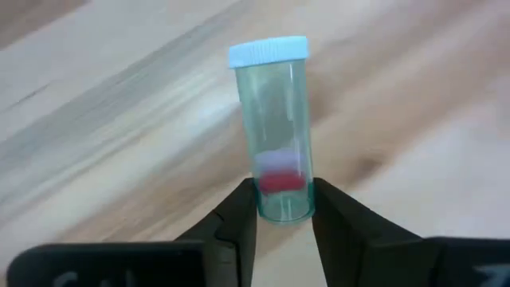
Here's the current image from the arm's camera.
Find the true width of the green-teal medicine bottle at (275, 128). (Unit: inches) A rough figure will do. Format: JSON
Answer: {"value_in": 1}
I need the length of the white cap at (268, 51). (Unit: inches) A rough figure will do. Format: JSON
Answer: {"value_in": 1}
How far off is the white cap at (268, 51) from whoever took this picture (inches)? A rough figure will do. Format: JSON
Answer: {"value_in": 3}
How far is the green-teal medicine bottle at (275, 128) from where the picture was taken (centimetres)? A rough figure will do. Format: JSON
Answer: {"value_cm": 9}
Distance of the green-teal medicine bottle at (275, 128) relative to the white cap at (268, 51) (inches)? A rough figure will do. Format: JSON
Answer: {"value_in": 1}
